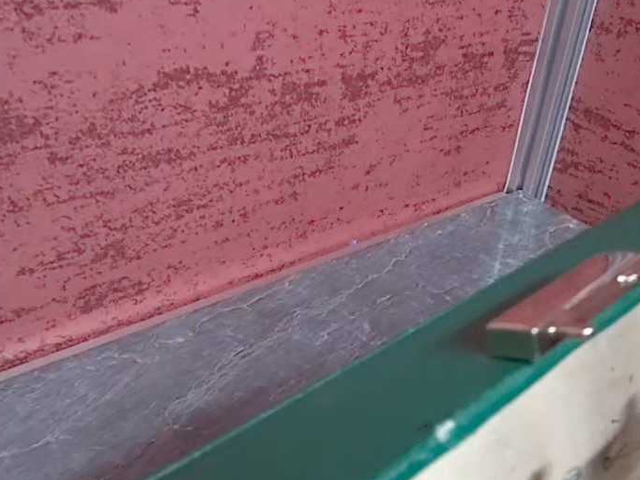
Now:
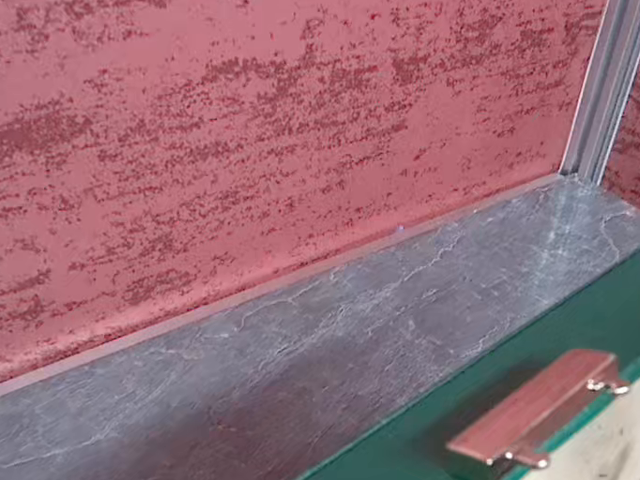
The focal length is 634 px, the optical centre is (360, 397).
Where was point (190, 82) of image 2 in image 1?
[142, 88]
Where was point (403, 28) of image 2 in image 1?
[350, 45]
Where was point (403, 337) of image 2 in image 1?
[359, 339]
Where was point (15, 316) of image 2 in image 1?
out of view
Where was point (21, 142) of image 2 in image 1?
out of view
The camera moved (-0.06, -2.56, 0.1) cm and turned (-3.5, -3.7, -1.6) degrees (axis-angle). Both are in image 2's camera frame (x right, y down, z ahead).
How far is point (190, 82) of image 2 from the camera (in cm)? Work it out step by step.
Same point in image 1: (142, 88)
Lens distortion: small, but non-square pixels can throw off triangulation
Depth ≈ 38.2 cm
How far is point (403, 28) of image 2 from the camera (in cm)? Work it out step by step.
Same point in image 1: (350, 45)
Lens distortion: small, but non-square pixels can throw off triangulation
Depth ≈ 45.6 cm
